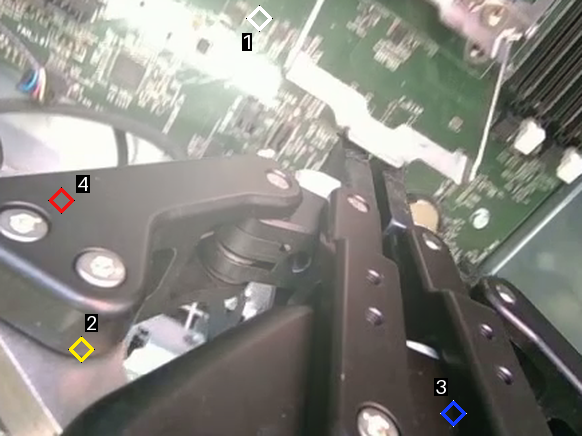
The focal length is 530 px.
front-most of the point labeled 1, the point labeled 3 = the point labeled 3
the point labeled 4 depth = 8 cm
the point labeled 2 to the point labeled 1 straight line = 14 cm
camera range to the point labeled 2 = 7 cm
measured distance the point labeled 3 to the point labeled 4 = 7 cm
